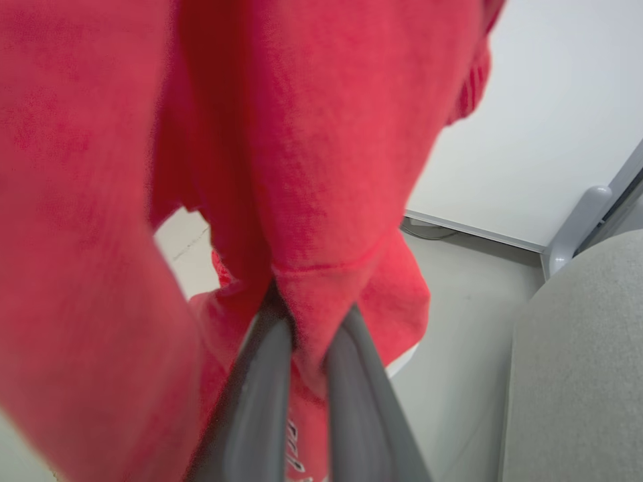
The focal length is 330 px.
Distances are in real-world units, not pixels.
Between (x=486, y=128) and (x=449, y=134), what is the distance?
0.061 metres

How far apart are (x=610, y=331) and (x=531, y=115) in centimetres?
38.2

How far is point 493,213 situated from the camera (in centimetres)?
67.2

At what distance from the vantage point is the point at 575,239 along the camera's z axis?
0.638 metres

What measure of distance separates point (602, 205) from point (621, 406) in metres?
0.469

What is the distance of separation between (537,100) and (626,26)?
0.133 meters

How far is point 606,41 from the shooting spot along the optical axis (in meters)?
0.435

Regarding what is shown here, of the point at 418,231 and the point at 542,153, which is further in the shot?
the point at 418,231

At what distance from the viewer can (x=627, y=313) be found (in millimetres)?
287

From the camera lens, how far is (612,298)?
310 millimetres

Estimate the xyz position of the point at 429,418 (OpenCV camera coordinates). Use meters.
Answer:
(0.165, 0.274, 0.504)

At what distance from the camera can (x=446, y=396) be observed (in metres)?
0.530

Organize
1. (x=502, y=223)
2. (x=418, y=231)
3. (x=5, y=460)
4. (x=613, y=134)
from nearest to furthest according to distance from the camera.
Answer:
(x=5, y=460) → (x=613, y=134) → (x=502, y=223) → (x=418, y=231)

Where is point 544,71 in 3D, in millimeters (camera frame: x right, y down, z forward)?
(335, -255, 486)

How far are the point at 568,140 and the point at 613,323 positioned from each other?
0.368m

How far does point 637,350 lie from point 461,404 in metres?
0.317

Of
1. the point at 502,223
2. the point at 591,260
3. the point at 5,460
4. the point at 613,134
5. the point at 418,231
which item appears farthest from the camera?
the point at 418,231

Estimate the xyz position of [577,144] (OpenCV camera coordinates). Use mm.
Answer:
(420, -158, 533)

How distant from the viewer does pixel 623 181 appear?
21.44 inches

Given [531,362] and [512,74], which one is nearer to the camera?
[531,362]

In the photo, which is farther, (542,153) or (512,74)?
(542,153)

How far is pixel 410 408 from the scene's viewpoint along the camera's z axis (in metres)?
0.512

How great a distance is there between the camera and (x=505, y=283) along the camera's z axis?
0.708 metres
